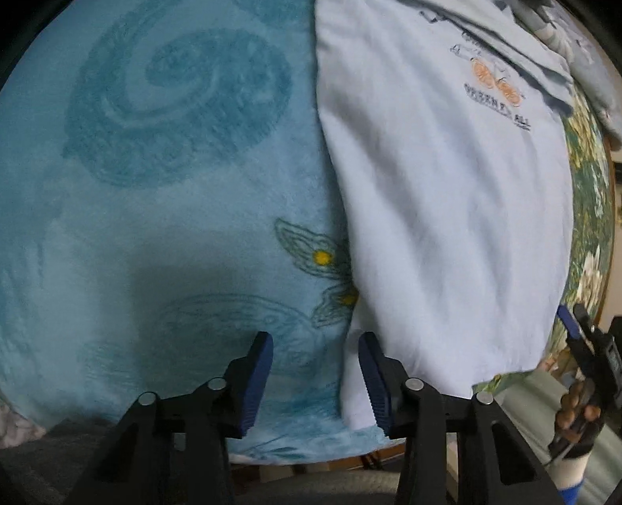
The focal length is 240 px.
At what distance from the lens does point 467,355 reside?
0.482ft

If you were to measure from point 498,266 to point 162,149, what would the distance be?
0.22m

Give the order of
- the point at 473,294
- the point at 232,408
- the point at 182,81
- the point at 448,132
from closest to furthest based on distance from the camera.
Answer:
1. the point at 232,408
2. the point at 182,81
3. the point at 448,132
4. the point at 473,294

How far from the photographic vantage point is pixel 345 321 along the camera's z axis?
0.13m

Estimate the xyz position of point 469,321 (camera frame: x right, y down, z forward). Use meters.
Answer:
(0.114, 0.047, 0.142)

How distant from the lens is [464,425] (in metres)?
0.06

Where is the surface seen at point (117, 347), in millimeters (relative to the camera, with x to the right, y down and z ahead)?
(-120, 55, 106)

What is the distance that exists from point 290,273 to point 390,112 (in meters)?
0.10

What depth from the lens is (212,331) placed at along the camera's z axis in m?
0.12

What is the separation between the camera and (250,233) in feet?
0.37

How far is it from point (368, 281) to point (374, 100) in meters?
0.09

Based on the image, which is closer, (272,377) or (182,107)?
(182,107)

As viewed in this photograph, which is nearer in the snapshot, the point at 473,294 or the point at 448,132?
the point at 448,132

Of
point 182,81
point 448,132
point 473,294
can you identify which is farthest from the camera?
point 473,294

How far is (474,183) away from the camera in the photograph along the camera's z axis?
0.416ft

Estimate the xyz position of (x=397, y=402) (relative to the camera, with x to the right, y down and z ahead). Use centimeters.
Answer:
(2.9, 5.0, 6.7)

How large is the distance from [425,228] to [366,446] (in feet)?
0.62

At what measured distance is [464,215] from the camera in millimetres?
129

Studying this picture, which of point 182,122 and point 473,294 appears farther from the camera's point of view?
point 473,294

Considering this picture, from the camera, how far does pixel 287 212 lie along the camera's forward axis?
11.6cm

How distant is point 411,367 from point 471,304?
2.54 inches

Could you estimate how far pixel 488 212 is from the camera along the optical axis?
0.13 meters

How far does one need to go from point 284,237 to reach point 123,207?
0.09m
